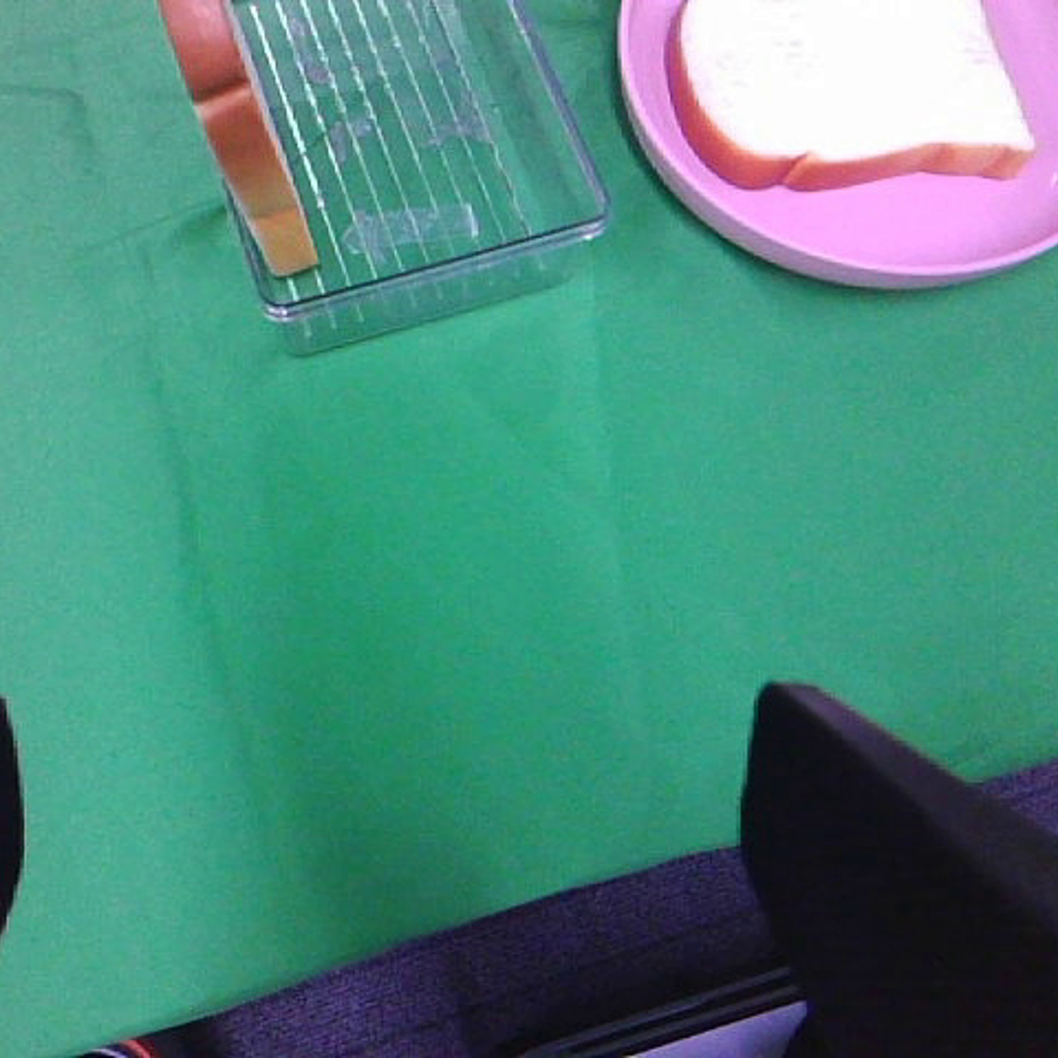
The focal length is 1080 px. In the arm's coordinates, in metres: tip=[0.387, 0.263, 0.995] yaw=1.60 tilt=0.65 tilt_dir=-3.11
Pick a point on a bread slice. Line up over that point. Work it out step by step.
Bread slice: at (796, 93)
Where the gripper would land: (360, 794)
Offset right in the image ≈ 0.172 m
Offset up in the image ≈ 0.272 m
Image right, in the arm's axes = (cos(yaw), sin(yaw)) = (cos(1.60), sin(1.60)) = (-0.029, 1.000)
Image up, in the arm's axes = (-sin(yaw), cos(yaw)) = (-1.000, -0.029)
Move = offset right · image right + offset up · image up = 0.172 · (-0.029, 1.000) + 0.272 · (-1.000, -0.029) = (-0.277, 0.164) m
New position = tip + move = (0.387, 0.263) + (-0.277, 0.164) = (0.110, 0.427) m
Distance to move = √((-0.277)² + 0.164²) = 0.322 m
Lined up to begin with (within 0.02 m)? 0.322 ≥ 0.02, so no
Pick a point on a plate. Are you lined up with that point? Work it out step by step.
Plate: at (920, 230)
Where the gripper would land: (360, 794)
Offset right in the image ≈ 0.223 m
Offset up in the image ≈ 0.220 m
Image right, in the arm's axes = (cos(yaw), sin(yaw)) = (cos(1.60), sin(1.60)) = (-0.029, 1.000)
Image up, in the arm's axes = (-sin(yaw), cos(yaw)) = (-1.000, -0.029)
Move = offset right · image right + offset up · image up = 0.223 · (-0.029, 1.000) + 0.220 · (-1.000, -0.029) = (-0.226, 0.217) m
New position = tip + move = (0.387, 0.263) + (-0.226, 0.217) = (0.161, 0.480) m
Distance to move = √((-0.226)² + 0.217²) = 0.313 m
Lined up (within 0.02 m)? 0.313 ≥ 0.02, so no
